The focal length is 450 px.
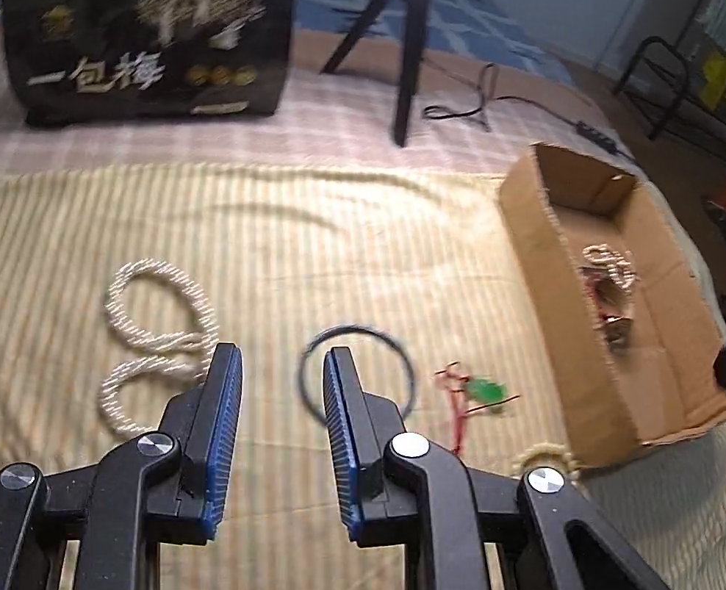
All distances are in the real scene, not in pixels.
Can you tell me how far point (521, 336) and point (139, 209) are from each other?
285mm

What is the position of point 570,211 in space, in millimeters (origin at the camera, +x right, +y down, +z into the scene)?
(213, -77, 420)

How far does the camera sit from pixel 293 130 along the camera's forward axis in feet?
1.227

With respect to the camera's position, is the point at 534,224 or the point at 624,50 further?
the point at 624,50

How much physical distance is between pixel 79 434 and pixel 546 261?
0.320 metres

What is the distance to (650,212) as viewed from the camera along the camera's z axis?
39.2cm

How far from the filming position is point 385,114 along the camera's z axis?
0.433 meters

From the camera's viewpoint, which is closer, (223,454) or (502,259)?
(223,454)

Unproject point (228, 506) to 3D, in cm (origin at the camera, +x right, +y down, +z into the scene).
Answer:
(-6.3, 10.9, 20.4)

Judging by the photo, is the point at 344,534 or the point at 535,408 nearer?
the point at 344,534

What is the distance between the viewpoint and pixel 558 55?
180.4cm

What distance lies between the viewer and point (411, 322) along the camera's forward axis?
0.979ft

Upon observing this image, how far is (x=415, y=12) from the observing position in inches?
13.61

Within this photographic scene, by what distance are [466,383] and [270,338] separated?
5.02 inches

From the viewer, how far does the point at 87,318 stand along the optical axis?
0.744ft

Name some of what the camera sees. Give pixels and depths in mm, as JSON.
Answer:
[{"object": "black tripod", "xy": [417, 7], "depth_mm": 343}]

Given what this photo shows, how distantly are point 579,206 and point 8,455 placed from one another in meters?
0.507

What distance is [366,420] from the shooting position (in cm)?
9.2
